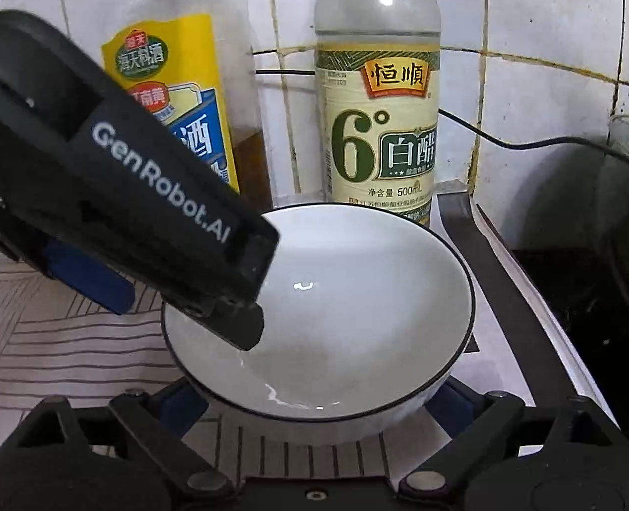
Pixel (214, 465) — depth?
14 cm
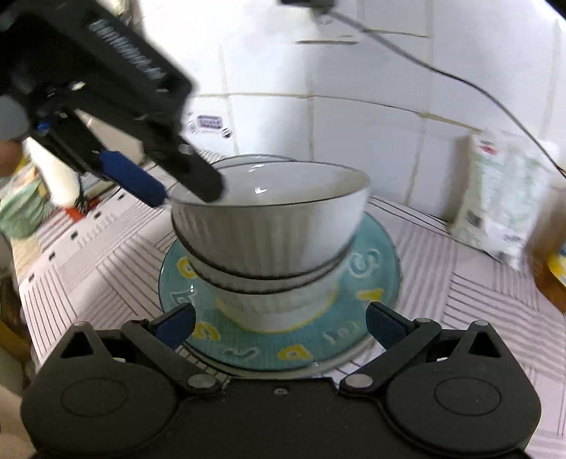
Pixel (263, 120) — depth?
40 cm
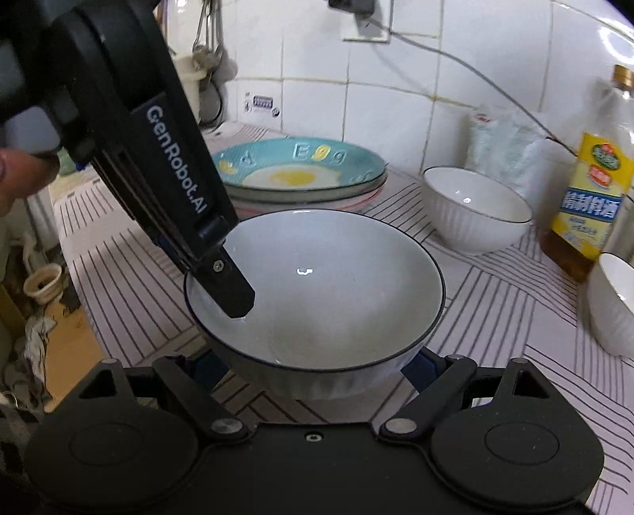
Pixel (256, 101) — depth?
57 cm
